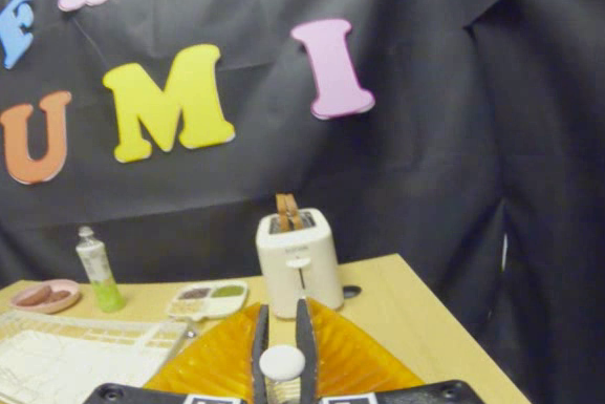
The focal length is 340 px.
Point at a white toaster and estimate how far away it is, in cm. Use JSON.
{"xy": [298, 256], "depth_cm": 50.3}
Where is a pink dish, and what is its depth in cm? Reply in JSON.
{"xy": [37, 296], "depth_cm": 59.7}
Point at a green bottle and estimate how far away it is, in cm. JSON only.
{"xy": [92, 254], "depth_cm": 56.5}
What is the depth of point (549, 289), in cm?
57.0
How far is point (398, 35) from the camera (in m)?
0.761
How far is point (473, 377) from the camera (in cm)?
25.8
